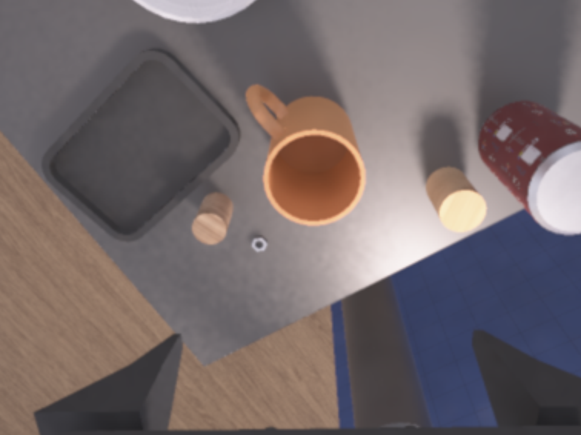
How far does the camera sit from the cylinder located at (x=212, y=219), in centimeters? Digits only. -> 44
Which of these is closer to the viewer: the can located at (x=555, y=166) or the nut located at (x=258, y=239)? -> can
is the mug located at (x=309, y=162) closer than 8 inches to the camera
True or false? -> False
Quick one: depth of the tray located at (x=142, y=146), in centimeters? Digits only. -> 46
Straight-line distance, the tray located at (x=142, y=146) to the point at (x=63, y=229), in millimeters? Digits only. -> 1179
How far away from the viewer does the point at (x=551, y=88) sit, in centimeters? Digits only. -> 44
